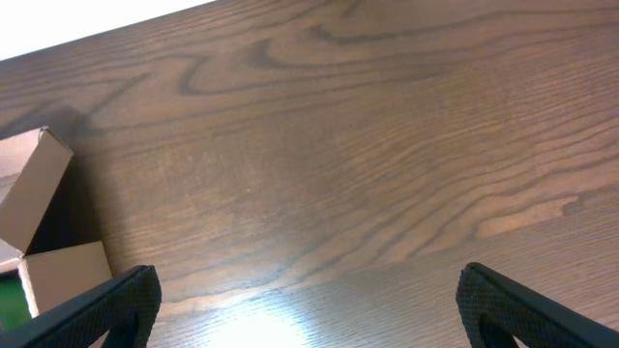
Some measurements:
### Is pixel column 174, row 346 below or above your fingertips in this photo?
below

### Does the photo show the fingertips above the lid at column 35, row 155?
nope

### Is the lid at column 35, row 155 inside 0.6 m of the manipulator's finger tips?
yep

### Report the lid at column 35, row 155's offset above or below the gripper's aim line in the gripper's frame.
0.041 m down

